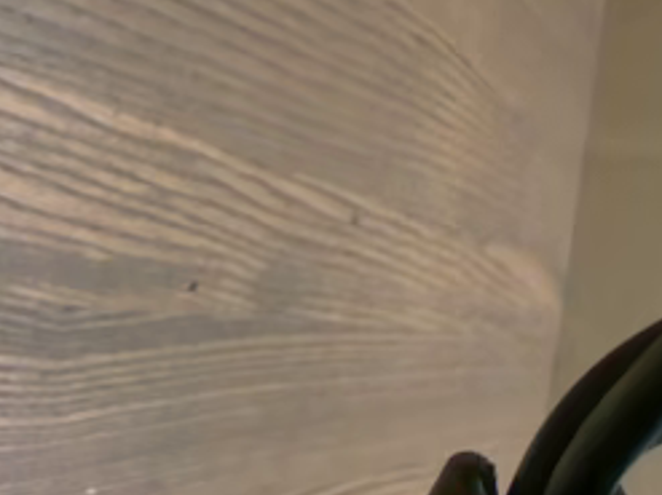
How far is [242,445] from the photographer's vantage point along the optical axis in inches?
17.32

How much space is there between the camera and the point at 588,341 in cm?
86.8

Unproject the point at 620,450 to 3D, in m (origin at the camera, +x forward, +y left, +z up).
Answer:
(0.078, -0.027, -0.019)

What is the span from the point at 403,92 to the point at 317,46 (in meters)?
0.095

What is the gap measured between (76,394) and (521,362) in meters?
0.512

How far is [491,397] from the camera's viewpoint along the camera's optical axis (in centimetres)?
73.2

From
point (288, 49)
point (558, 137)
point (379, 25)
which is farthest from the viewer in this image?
point (558, 137)

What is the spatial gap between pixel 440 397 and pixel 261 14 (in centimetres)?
33.3

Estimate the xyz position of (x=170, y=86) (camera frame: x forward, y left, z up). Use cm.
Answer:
(36.6, 6.1, 6.4)

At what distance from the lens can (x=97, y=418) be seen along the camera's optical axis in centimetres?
36.0

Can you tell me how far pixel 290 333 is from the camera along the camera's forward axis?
18.20 inches

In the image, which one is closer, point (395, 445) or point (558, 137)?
point (395, 445)

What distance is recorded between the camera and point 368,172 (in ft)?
1.664

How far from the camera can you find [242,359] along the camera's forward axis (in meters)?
0.430

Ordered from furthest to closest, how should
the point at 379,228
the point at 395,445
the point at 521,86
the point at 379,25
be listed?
the point at 521,86 > the point at 395,445 > the point at 379,228 > the point at 379,25

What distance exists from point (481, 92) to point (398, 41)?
0.133m

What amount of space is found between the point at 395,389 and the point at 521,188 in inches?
9.52

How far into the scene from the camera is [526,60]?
2.316 feet

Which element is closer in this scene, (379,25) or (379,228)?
(379,25)

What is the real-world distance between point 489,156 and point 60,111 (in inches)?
15.66

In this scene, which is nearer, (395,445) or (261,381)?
(261,381)

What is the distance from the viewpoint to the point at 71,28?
0.321 meters

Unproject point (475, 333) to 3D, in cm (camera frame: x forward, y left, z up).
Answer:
(68.4, -11.4, -6.7)
